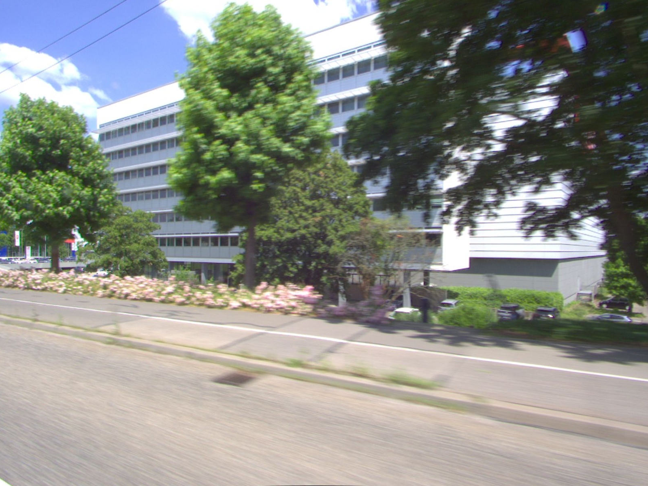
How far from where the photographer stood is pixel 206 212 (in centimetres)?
1058

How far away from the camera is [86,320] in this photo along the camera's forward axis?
832cm

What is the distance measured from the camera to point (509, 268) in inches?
1959

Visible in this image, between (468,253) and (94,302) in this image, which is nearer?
(94,302)

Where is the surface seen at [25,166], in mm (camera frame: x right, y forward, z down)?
(-12214, 15962, -2994)

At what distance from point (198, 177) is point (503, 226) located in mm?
46569

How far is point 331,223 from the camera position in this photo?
29028 millimetres

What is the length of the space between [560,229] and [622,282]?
139ft

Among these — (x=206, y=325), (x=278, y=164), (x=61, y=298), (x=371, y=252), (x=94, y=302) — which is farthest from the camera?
(x=371, y=252)

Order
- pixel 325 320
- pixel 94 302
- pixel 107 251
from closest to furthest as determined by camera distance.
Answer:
pixel 325 320 < pixel 94 302 < pixel 107 251

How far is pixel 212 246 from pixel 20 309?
43.2 meters

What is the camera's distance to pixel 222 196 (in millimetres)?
10943

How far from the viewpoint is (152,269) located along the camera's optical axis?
4178 cm

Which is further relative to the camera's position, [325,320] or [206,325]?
[325,320]

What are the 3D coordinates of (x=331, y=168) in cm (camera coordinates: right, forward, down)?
(48, 2585, -464)

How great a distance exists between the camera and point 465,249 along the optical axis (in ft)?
135

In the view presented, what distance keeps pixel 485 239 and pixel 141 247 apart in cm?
3998

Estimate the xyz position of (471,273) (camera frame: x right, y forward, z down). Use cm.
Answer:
(1908, 5217, 379)

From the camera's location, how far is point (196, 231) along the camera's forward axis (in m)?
54.0

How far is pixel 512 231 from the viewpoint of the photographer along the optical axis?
4896 cm

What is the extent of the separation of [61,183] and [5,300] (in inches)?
218

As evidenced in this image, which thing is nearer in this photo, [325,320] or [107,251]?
[325,320]

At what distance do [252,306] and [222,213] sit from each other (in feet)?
9.17
